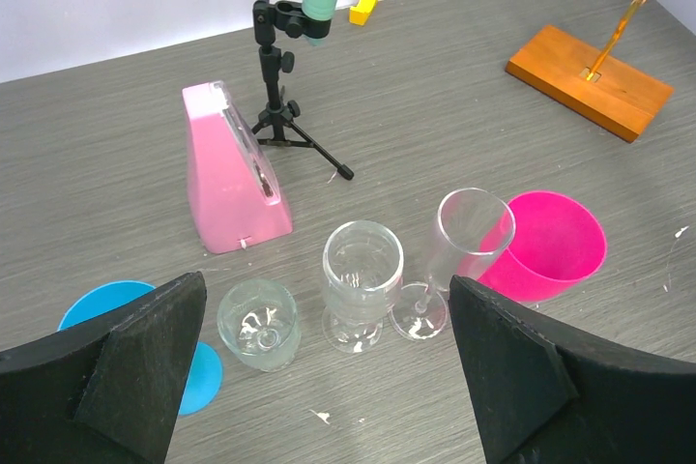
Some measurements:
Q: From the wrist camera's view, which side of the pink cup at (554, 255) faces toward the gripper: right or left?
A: left
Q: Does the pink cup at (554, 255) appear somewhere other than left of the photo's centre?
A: yes
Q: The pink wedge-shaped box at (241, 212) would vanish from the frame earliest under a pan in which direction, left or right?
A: right
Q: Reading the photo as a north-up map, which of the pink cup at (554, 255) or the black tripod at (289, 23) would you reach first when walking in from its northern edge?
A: the black tripod
